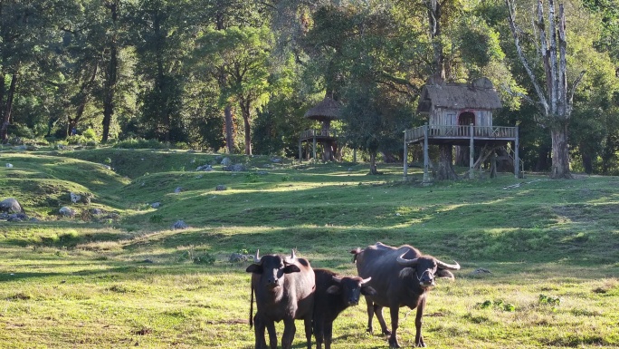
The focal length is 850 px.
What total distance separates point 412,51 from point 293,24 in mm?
16372

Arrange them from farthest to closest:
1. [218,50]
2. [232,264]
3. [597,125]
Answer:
[218,50] → [597,125] → [232,264]

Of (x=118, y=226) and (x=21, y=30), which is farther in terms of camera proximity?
(x=21, y=30)

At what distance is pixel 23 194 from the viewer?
42969 millimetres

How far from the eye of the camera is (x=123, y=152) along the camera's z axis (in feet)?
226

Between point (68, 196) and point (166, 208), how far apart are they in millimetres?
5083

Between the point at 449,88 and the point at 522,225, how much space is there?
24011 millimetres

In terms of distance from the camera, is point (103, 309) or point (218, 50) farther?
point (218, 50)

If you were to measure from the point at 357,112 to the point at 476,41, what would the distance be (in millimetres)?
10643

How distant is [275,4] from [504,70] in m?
30.1

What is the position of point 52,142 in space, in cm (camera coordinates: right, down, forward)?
(-2392, -294, 7938)

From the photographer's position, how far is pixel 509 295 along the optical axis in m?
20.2

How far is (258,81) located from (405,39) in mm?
19971

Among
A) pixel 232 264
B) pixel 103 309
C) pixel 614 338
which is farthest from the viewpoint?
pixel 232 264

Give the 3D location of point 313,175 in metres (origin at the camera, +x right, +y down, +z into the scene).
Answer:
(0.29, 0.06, 60.12)

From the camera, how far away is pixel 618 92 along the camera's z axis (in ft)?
219

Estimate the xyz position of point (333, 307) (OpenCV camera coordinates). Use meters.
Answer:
(0.43, 2.38, 15.28)

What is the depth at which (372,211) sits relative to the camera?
1517 inches

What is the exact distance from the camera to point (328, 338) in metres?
15.0

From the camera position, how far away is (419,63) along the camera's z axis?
58.5 metres

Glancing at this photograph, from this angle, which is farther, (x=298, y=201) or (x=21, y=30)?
(x=21, y=30)

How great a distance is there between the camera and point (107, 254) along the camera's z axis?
3022cm

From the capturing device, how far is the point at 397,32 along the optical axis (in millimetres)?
61000
